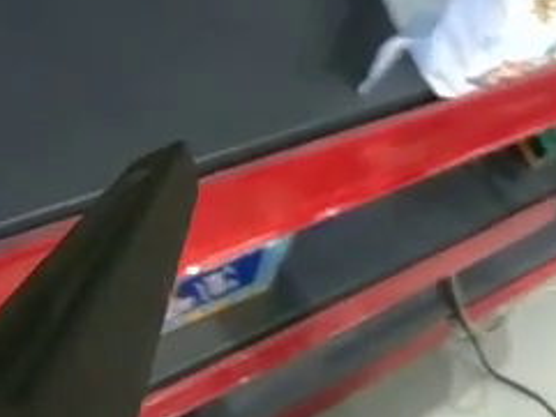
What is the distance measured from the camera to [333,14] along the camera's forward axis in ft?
1.257

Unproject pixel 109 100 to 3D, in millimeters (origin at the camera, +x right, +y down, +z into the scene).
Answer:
(-69, -45, 339)

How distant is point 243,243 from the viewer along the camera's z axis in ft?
1.141

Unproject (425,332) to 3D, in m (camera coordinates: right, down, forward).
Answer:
(0.235, 0.201, 1.208)

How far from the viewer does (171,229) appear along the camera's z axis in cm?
12.3

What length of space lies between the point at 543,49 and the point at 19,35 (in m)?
0.228

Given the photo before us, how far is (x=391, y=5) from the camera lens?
39.2cm

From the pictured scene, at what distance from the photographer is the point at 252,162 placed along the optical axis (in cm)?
34.1

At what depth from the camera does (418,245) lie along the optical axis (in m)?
0.822

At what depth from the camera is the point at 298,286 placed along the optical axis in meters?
0.772

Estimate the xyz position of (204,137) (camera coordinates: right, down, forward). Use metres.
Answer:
(-0.030, -0.031, 0.340)

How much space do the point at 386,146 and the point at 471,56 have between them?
59 mm

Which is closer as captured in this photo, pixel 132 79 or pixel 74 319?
pixel 74 319

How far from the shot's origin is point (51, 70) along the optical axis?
13.36 inches

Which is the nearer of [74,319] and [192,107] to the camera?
[74,319]

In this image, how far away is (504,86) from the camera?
0.387 metres

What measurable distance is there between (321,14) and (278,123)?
69 mm

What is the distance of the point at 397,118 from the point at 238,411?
2.672 ft

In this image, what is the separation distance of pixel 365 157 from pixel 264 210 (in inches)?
2.21

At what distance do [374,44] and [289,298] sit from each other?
422 mm
